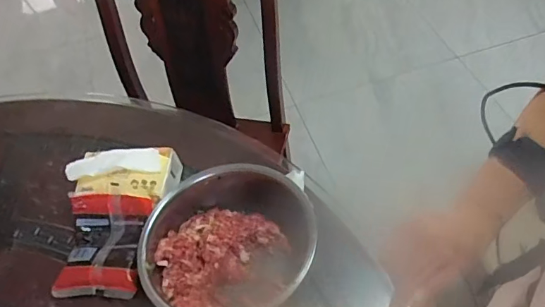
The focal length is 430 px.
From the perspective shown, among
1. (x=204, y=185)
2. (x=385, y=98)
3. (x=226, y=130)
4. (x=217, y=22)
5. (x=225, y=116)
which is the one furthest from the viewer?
(x=385, y=98)

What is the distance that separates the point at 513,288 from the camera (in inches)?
16.21

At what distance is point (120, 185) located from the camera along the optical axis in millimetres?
659

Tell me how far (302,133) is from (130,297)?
133.6cm

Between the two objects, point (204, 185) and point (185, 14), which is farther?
point (185, 14)

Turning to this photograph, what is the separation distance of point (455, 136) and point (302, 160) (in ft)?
2.21

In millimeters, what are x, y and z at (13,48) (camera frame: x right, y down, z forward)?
(-1169, -473, 2181)

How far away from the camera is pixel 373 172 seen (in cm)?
171.1

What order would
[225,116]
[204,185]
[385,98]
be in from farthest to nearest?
[385,98] > [225,116] > [204,185]

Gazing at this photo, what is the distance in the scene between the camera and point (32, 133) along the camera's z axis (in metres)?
0.84

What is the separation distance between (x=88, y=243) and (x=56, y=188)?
152 millimetres

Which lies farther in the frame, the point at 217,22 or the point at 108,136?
the point at 217,22

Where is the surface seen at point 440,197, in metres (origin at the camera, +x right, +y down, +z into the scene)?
(0.666, 0.176, 1.622)

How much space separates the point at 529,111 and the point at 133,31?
0.97 metres

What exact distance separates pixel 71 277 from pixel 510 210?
22.09 inches

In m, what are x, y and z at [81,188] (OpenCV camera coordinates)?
(-0.274, 0.053, 0.668)

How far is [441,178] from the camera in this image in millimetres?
1662

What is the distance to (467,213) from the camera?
394mm

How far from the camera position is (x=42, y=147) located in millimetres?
825

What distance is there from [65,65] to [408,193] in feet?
5.80

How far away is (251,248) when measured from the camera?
61.8 centimetres

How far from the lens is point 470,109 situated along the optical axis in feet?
5.88

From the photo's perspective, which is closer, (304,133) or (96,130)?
(96,130)
